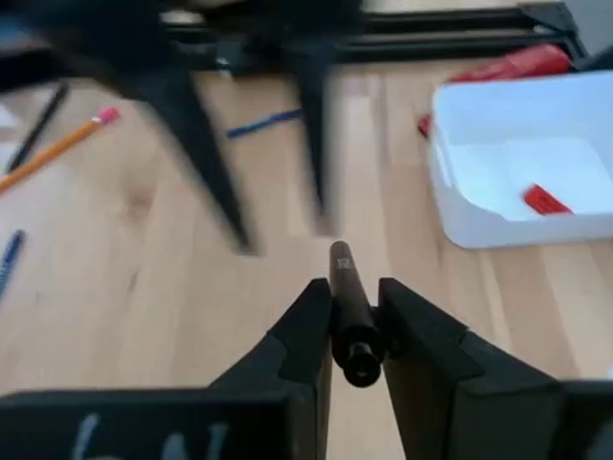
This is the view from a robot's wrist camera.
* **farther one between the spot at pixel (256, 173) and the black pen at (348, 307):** the spot at pixel (256, 173)
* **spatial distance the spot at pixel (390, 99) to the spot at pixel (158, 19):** 16.4 in
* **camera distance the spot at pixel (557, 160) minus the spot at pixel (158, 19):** 12.3 in
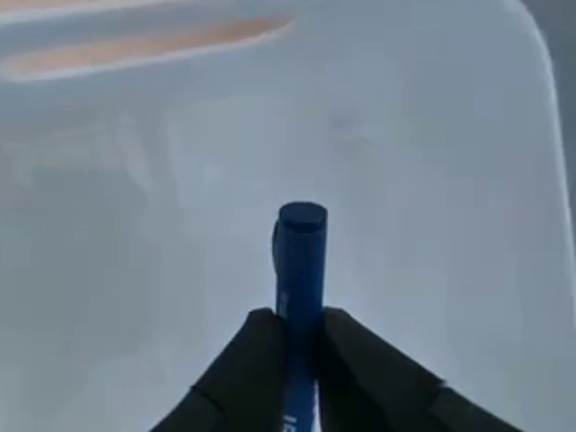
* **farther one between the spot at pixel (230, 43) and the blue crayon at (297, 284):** the spot at pixel (230, 43)
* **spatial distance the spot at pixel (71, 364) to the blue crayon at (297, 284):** 3.8 in
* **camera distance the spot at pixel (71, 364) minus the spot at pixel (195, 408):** 3.7 in
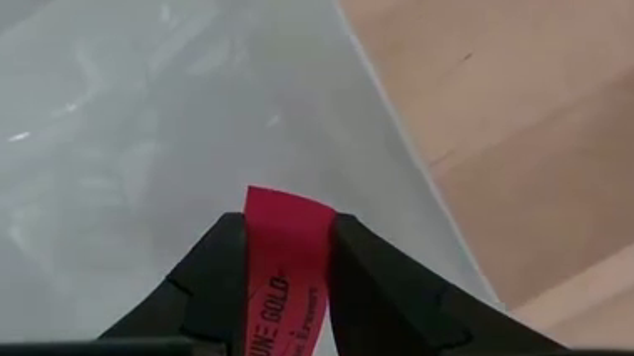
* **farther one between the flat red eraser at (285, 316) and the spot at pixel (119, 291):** the spot at pixel (119, 291)
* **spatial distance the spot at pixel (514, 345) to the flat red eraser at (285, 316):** 2.0 in
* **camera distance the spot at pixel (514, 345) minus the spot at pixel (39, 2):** -2.5 in
